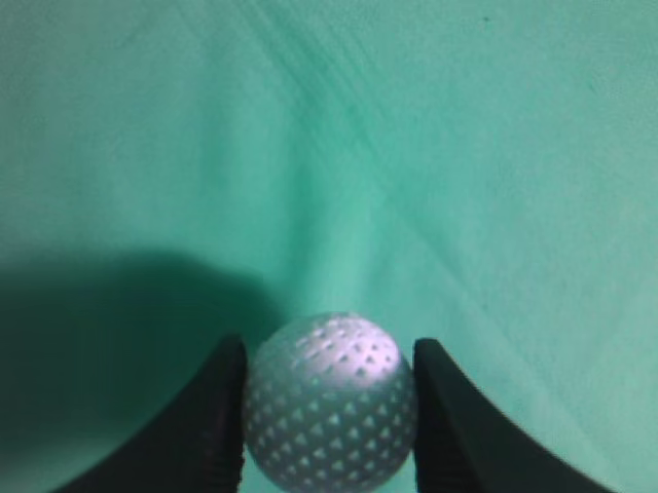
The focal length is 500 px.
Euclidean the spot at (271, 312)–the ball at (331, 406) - 5cm
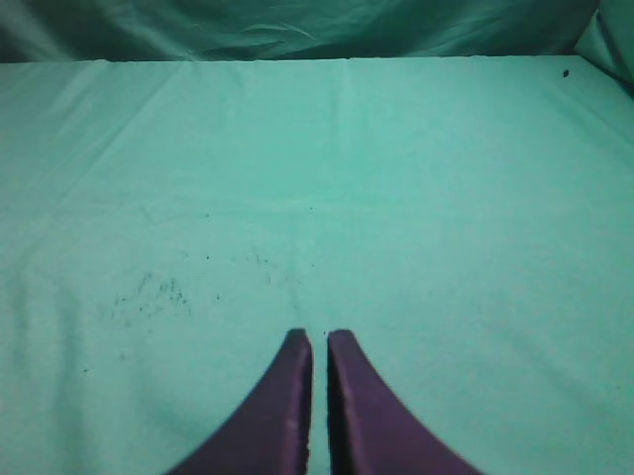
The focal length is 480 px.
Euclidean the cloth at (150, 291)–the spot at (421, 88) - 39cm
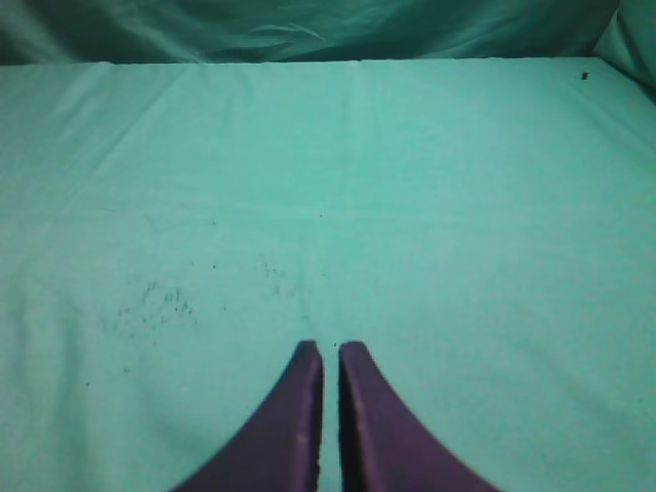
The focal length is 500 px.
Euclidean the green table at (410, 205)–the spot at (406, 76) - 27cm
